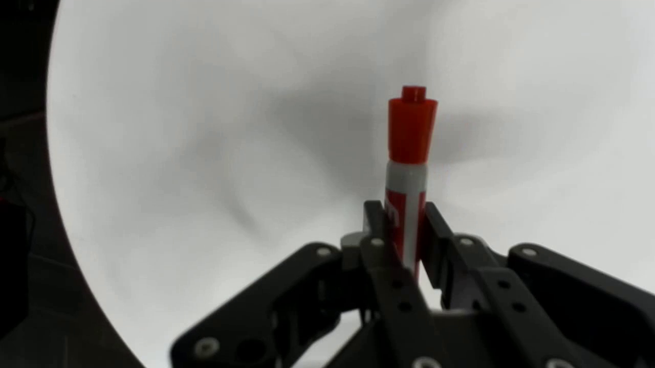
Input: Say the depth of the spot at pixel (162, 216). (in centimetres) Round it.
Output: Somewhere near 27 centimetres.
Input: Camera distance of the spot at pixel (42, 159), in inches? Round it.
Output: I'd estimate 42 inches.
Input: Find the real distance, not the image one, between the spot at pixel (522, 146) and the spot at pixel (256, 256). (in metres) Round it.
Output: Roughly 0.20 metres in a straight line.
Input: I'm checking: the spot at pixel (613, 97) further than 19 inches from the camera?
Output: no
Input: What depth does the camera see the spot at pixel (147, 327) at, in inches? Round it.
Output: Roughly 13 inches.
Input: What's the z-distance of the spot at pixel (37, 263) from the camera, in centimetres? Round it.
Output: 126 centimetres.
